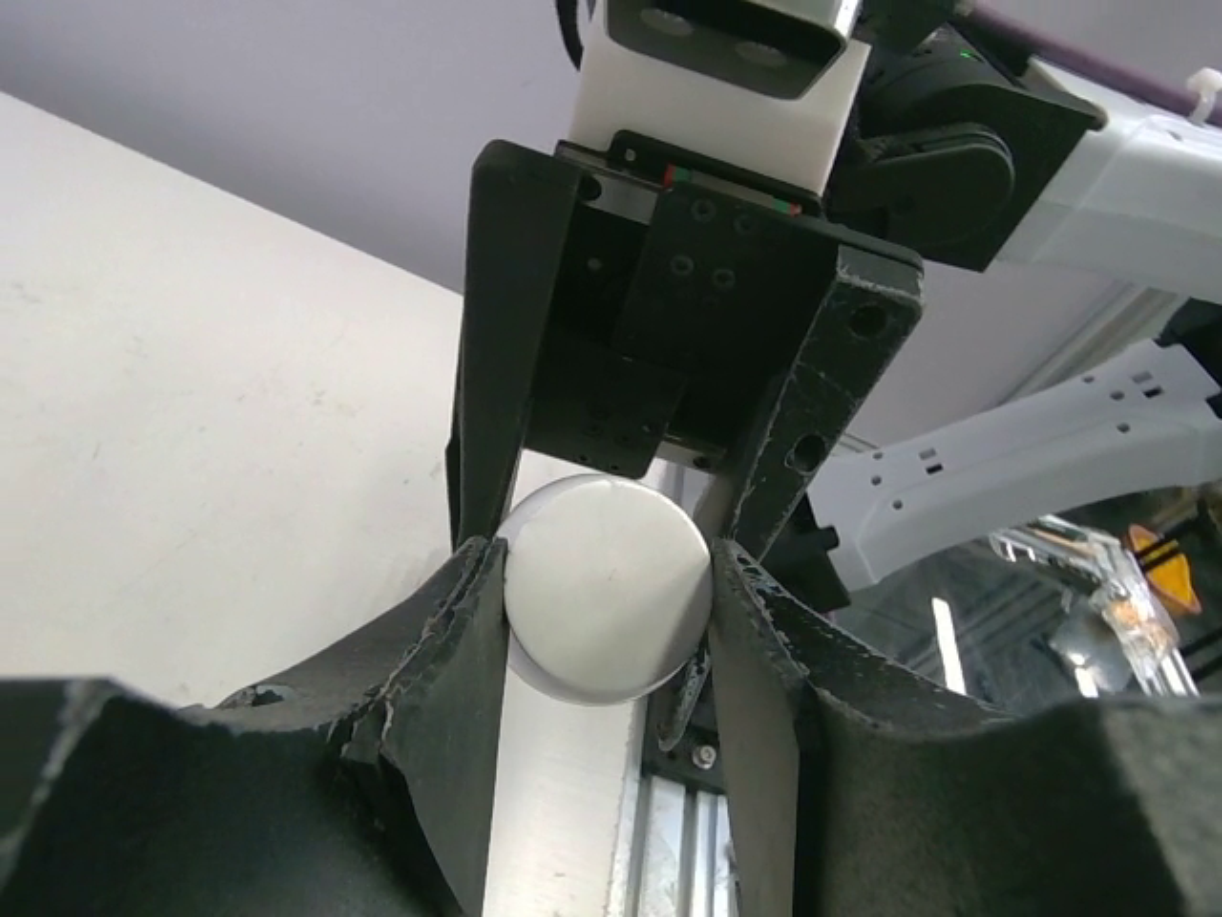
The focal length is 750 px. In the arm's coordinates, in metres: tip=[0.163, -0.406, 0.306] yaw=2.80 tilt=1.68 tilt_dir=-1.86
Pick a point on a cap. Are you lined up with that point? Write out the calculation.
Cap: pixel (608, 591)
Going straight down, the gripper lands at: (612, 556)
Error right in the picture ≈ -0.002 m
Error up in the picture ≈ -0.011 m
Picture right, in the arm's axes = (cos(yaw), sin(yaw)) = (cos(2.80), sin(2.80)) = (-0.942, 0.335)
Picture up, in the arm's axes = (-sin(yaw), cos(yaw)) = (-0.335, -0.942)
Move = error right × picture right + error up × picture up = -0.002 × (-0.942, 0.335) + (-0.011) × (-0.335, -0.942) = (0.006, 0.010) m
New position = tip + move = (0.163, -0.406) + (0.006, 0.010) = (0.169, -0.396) m
Distance to move = √(0.006² + 0.010²) = 0.012 m
Lined up (within 0.02 m)? 0.012 < 0.02, so yes
